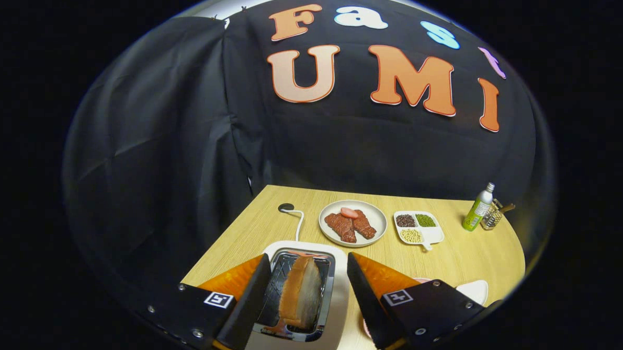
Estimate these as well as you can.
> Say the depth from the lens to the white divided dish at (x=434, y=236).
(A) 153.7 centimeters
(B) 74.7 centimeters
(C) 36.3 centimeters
C
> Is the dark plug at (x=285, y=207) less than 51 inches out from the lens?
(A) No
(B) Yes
B
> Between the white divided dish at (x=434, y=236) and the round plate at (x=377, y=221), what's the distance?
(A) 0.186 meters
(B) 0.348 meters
A
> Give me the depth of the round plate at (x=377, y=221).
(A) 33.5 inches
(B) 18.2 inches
B
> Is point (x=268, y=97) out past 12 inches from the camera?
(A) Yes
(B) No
A
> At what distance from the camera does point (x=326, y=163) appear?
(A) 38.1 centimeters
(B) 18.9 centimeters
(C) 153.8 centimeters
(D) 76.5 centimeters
D
